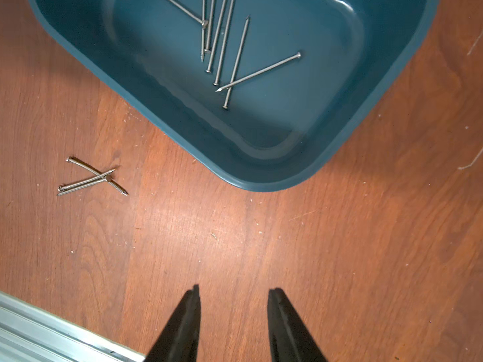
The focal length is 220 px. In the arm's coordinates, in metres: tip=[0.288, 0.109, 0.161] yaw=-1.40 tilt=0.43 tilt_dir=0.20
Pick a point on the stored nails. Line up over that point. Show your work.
Stored nails: at (224, 44)
Going straight down, the gripper lands at: (242, 224)
Offset right in the image ≈ -0.019 m
Offset up in the image ≈ 0.173 m
Image right, in the arm's axes = (cos(yaw), sin(yaw)) = (cos(-1.40), sin(-1.40)) = (0.170, -0.985)
Image up, in the arm's axes = (-sin(yaw), cos(yaw)) = (0.985, 0.170)
Move = offset right × image right + offset up × image up = -0.019 × (0.170, -0.985) + 0.173 × (0.985, 0.170) = (0.167, 0.048) m
Goal = tip + move = (0.288, 0.109) + (0.167, 0.048) = (0.455, 0.157) m
Length of the move = √(0.167² + 0.048²) = 0.174 m
Lined up before the move (within 0.02 m)? 0.174 ≥ 0.02, so no
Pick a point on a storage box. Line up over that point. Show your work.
Storage box: at (306, 119)
Going straight down, the gripper lands at: (242, 224)
Offset right in the image ≈ 0.065 m
Offset up in the image ≈ 0.104 m
Image right, in the arm's axes = (cos(yaw), sin(yaw)) = (cos(-1.40), sin(-1.40)) = (0.170, -0.985)
Image up, in the arm's axes = (-sin(yaw), cos(yaw)) = (0.985, 0.170)
Move = offset right × image right + offset up × image up = 0.065 × (0.170, -0.985) + 0.104 × (0.985, 0.170) = (0.113, -0.046) m
Goal = tip + move = (0.288, 0.109) + (0.113, -0.046) = (0.401, 0.063) m
Length of the move = √(0.113² + (-0.046)²) = 0.122 m
Lined up before the move (within 0.02 m)? 0.122 ≥ 0.02, so no
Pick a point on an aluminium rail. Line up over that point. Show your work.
Aluminium rail: at (15, 324)
Going straight down, the gripper lands at: (242, 224)
Offset right in the image ≈ -0.277 m
Offset up in the image ≈ -0.124 m
Image right, in the arm's axes = (cos(yaw), sin(yaw)) = (cos(-1.40), sin(-1.40)) = (0.170, -0.985)
Image up, in the arm's axes = (-sin(yaw), cos(yaw)) = (0.985, 0.170)
Move = offset right × image right + offset up × image up = -0.277 × (0.170, -0.985) + (-0.124) × (0.985, 0.170) = (-0.169, 0.252) m
Goal = tip + move = (0.288, 0.109) + (-0.169, 0.252) = (0.119, 0.361) m
Length of the move = √((-0.169)² + 0.252²) = 0.303 m
Lined up before the move (within 0.02 m)? 0.303 ≥ 0.02, so no
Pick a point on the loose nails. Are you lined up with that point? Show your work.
Loose nails: at (91, 180)
Going straight down, the gripper lands at: (242, 224)
Offset right in the image ≈ -0.168 m
Offset up in the image ≈ 0.043 m
Image right, in the arm's axes = (cos(yaw), sin(yaw)) = (cos(-1.40), sin(-1.40)) = (0.170, -0.985)
Image up, in the arm's axes = (-sin(yaw), cos(yaw)) = (0.985, 0.170)
Move = offset right × image right + offset up × image up = -0.168 × (0.170, -0.985) + 0.043 × (0.985, 0.170) = (0.014, 0.173) m
Goal = tip + move = (0.288, 0.109) + (0.014, 0.173) = (0.302, 0.282) m
Length of the move = √(0.014² + 0.173²) = 0.174 m
Lined up (within 0.02 m)? 0.174 ≥ 0.02, so no
